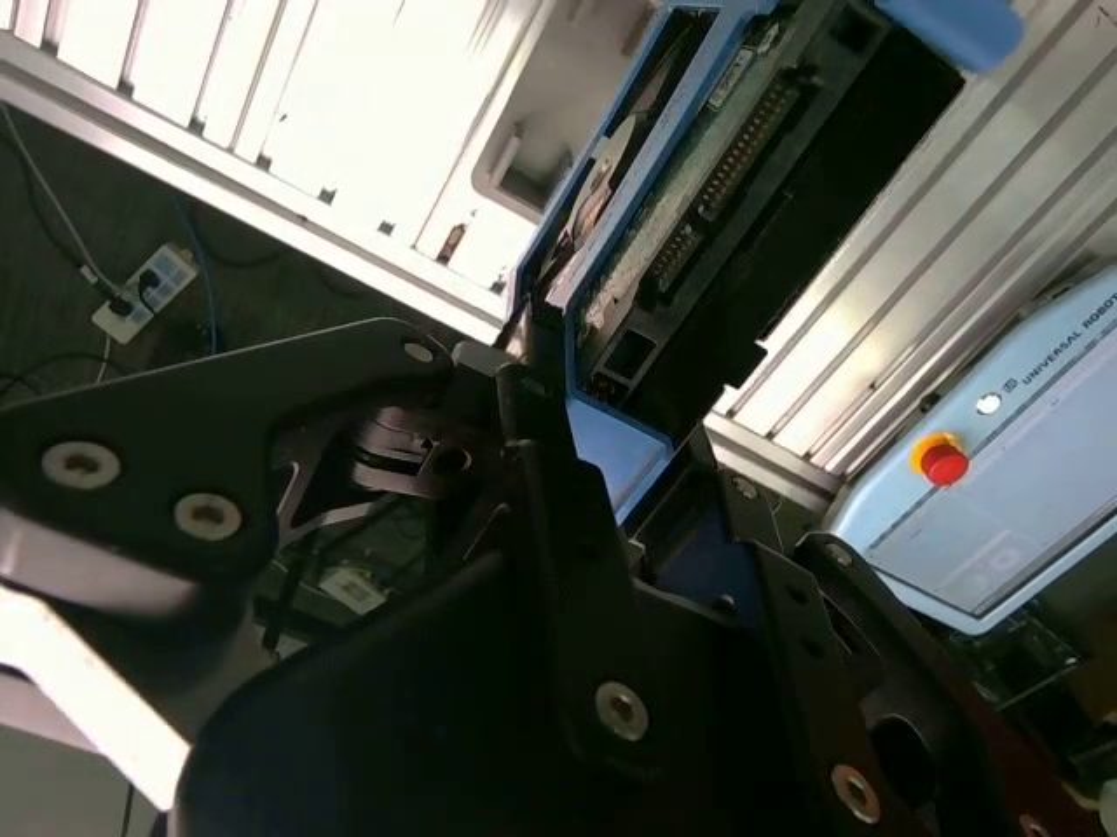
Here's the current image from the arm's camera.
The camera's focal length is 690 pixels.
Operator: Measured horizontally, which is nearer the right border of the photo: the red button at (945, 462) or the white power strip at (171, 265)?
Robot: the red button
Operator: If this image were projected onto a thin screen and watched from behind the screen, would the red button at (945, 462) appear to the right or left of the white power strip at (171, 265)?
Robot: left
